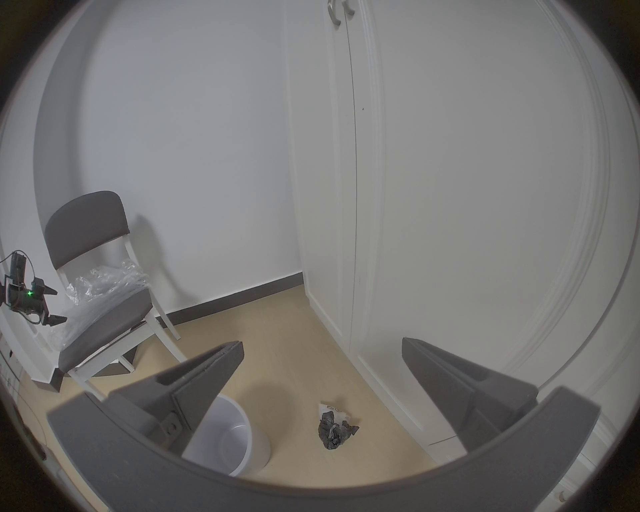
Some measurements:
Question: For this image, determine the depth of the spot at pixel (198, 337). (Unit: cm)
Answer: From the viewpoint of this photo, the spot at pixel (198, 337) is 73.1 cm away.

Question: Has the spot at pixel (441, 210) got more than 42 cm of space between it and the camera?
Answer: Nope.

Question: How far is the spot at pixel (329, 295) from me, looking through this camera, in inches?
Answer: Looking through the camera, the spot at pixel (329, 295) is about 23.6 in away.

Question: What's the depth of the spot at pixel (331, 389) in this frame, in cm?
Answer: In camera coordinates, the spot at pixel (331, 389) has a depth of 53.1 cm.

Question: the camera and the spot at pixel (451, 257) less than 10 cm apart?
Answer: Nope.

